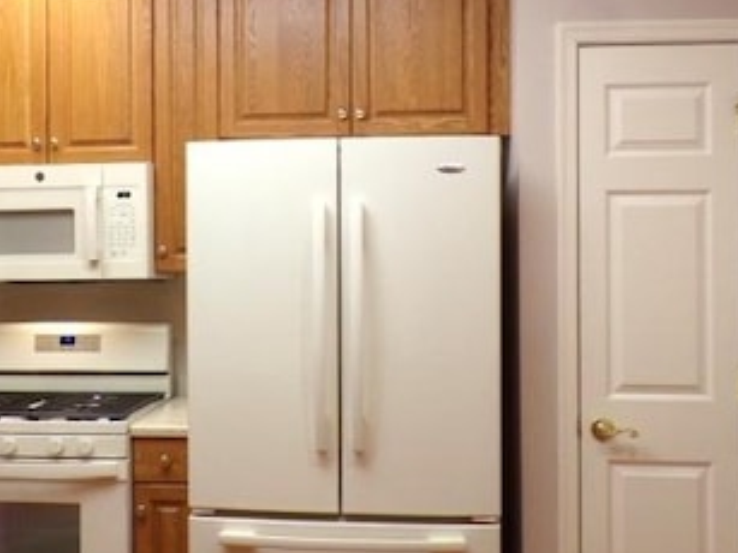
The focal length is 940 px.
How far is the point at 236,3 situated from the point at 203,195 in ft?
2.66

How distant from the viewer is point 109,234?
3.13m

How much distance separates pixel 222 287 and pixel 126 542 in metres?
0.88

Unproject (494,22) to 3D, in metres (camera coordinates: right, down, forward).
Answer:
(0.40, -0.83, 3.09)

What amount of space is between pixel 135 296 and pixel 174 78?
866 millimetres

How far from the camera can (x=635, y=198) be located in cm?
281

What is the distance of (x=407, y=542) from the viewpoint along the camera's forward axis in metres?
2.72

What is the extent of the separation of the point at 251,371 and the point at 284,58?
42.9 inches

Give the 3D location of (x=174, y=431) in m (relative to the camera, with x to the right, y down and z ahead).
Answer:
(-0.61, 0.48, 2.93)

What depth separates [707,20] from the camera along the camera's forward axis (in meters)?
2.77

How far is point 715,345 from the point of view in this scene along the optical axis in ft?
9.23

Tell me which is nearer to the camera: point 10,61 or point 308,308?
point 308,308

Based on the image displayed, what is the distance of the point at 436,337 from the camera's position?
271 centimetres

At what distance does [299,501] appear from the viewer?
2744mm

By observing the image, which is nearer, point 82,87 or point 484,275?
point 484,275

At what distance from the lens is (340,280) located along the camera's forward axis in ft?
8.86

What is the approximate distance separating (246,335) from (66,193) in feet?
2.94

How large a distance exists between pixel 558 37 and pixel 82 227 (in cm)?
165

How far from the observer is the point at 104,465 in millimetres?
2900

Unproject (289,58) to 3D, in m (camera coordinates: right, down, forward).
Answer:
(-0.27, -0.73, 3.15)
